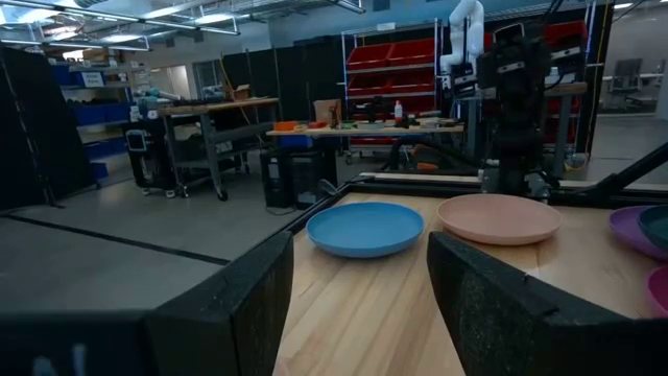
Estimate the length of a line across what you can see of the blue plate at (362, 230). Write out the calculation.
True size ≈ 19.1 cm
Edges: (307, 230), (422, 230)
Size in the image = 422 - 307 = 115 px
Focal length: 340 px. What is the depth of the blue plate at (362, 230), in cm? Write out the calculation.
Distance = focal length · true size / size in the image = 340 · 19.1 / 115 = 56.5 cm
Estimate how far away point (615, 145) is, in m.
3.763
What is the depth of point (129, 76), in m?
5.232
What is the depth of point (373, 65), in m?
3.547
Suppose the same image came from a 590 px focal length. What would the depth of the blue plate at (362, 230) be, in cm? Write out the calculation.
Distance = focal length · true size / size in the image = 590 · 19.1 / 115 = 98.0 cm
